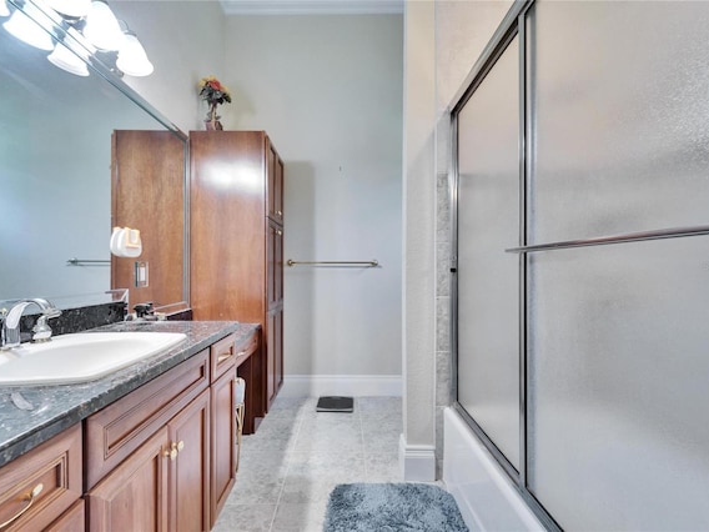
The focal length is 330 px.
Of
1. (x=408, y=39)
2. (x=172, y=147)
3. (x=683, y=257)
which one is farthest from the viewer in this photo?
(x=172, y=147)

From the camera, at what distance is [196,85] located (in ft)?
7.27

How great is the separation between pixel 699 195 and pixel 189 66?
2562 millimetres

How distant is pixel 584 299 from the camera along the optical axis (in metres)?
0.78

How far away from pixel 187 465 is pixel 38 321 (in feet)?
2.05

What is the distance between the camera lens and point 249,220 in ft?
6.63

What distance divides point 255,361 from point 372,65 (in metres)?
2.41

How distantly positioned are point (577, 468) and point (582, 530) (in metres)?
0.13

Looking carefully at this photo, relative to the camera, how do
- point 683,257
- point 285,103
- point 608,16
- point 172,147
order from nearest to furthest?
point 683,257, point 608,16, point 172,147, point 285,103

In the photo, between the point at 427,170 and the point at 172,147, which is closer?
the point at 427,170

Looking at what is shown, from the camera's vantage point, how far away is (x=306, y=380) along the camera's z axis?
2627 millimetres

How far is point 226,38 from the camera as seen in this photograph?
258cm

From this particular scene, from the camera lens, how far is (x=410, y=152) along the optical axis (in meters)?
1.62

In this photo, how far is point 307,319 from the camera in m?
2.64

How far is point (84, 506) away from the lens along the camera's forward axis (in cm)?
60

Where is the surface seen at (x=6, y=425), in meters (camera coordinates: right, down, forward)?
(-0.53, 0.24, 0.49)

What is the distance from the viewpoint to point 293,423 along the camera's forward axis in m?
2.16

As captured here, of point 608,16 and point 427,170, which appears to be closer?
point 608,16

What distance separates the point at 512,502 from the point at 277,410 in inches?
69.0

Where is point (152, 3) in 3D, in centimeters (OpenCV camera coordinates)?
(-107, -139, 172)

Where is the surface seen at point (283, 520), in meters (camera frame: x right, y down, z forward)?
(-0.29, 1.04, 1.34)

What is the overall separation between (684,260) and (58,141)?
1.80 metres

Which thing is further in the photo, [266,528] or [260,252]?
[260,252]
